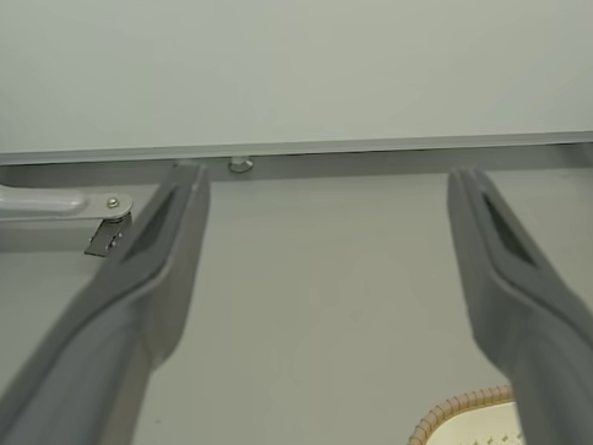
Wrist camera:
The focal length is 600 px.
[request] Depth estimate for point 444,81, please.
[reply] 80.5 cm
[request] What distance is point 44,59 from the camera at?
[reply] 76.7 cm
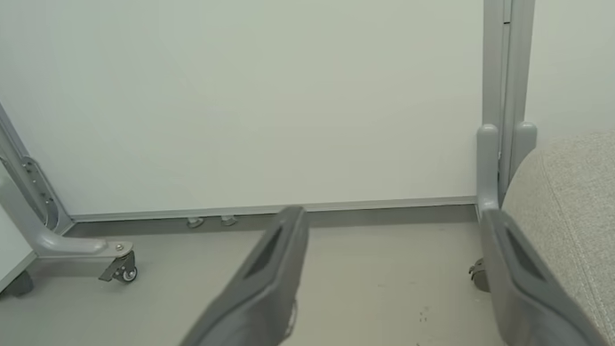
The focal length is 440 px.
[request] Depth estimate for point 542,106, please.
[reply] 72.6 cm
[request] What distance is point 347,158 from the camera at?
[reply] 86.9 cm
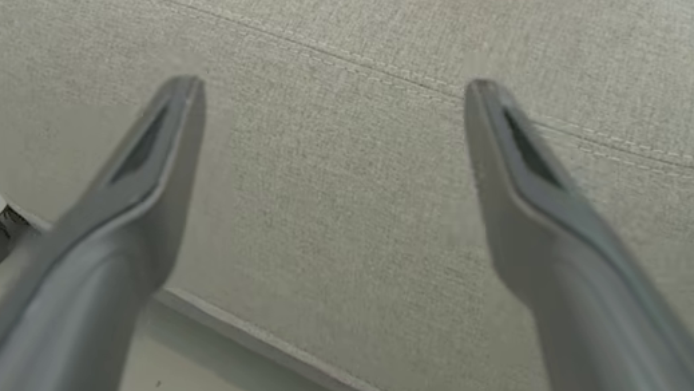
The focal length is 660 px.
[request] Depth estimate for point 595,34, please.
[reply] 32.3 cm
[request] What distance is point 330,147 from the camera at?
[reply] 33.6 cm
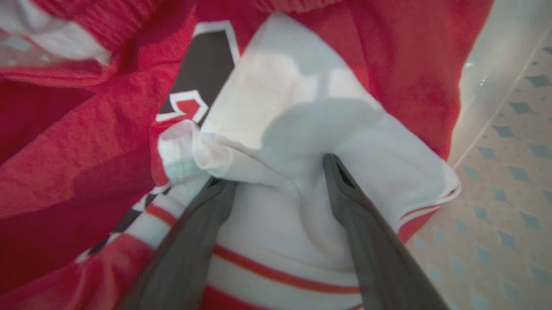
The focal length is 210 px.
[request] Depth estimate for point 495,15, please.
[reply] 9.6 cm
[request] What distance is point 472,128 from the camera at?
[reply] 11.5 cm
